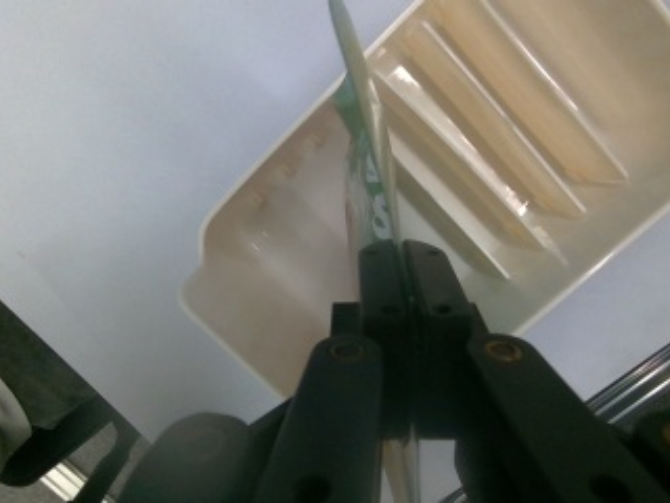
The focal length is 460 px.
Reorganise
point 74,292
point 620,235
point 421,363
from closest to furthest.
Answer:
point 421,363, point 620,235, point 74,292

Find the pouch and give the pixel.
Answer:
(365,147)

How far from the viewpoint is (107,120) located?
28.9 centimetres

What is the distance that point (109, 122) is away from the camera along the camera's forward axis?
28.9 cm

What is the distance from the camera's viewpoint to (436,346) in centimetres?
8.2

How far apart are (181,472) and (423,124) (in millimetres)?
242

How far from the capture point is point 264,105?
280 millimetres

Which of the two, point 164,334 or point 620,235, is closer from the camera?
point 620,235

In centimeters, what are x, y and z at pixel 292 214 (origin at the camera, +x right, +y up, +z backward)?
(-2.7, 2.3, -29.2)

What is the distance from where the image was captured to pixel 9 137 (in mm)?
297

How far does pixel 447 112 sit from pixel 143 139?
0.188 metres

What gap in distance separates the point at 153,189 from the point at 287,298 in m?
0.111

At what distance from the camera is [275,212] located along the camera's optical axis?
29.3cm

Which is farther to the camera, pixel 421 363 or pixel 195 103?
pixel 195 103

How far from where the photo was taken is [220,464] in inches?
2.14

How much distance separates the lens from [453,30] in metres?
0.246

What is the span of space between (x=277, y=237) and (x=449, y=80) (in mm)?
142

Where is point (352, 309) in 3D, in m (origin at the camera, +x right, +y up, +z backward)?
(0.004, -0.013, -0.099)
